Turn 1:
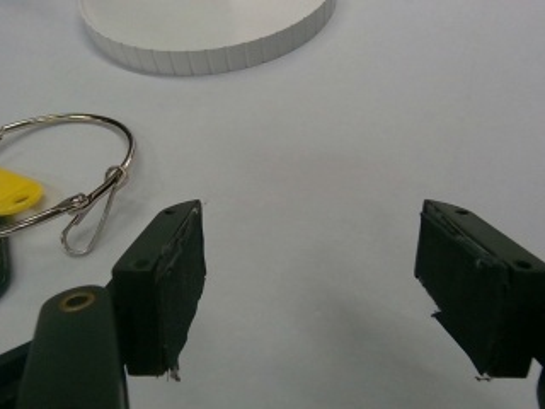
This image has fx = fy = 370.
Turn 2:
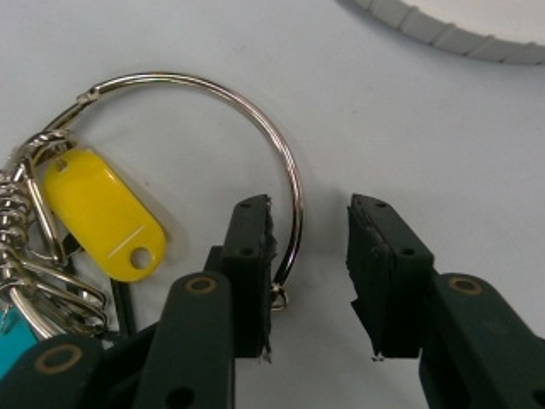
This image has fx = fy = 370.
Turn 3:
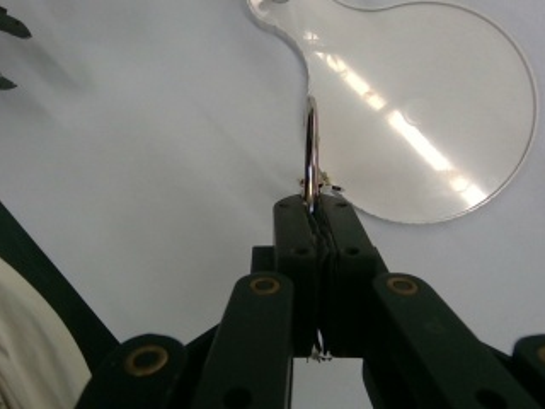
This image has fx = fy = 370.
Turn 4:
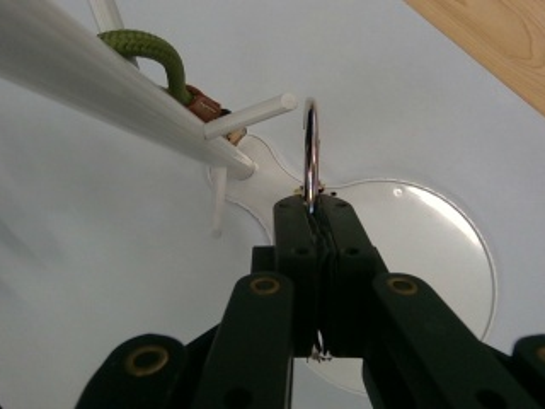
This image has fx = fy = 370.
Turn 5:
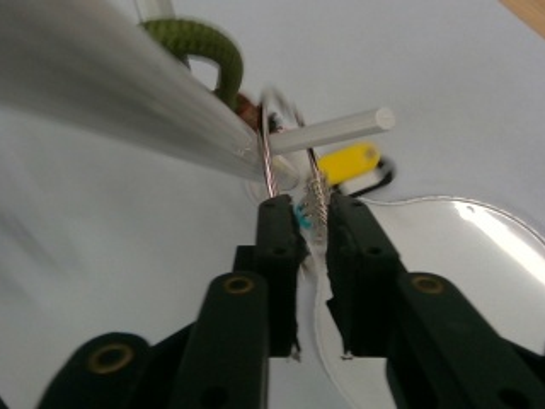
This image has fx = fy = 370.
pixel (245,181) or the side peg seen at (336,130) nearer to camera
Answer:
The side peg seen at (336,130).
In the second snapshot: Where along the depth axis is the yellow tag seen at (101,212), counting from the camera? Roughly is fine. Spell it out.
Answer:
Twelve centimetres.
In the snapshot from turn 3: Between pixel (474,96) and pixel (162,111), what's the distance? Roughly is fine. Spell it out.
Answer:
Twenty-five centimetres.
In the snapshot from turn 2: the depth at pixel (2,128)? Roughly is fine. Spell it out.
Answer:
Twelve centimetres.
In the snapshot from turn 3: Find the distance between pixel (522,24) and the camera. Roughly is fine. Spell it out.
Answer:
Twenty-eight centimetres.
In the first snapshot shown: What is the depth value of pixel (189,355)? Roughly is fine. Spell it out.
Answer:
Thirteen centimetres.
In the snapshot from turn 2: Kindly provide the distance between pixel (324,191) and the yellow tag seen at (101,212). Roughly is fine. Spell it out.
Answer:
Seven centimetres.
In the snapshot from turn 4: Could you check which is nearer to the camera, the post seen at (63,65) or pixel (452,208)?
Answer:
The post seen at (63,65).
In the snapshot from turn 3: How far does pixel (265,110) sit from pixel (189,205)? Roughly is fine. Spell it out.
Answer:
Ten centimetres.
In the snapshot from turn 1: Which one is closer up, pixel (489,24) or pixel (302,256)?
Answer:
Pixel (302,256).
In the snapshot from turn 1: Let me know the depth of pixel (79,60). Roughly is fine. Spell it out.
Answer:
Twenty-two centimetres.
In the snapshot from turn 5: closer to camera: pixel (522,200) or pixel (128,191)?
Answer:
Pixel (522,200).
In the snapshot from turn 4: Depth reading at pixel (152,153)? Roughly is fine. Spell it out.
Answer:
Thirty-two centimetres.
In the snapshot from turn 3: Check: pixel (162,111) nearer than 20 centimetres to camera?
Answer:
No.
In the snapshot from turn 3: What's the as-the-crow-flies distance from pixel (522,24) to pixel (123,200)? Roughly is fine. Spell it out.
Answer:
Thirty-five centimetres.
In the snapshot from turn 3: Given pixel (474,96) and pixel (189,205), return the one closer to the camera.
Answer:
Pixel (474,96).
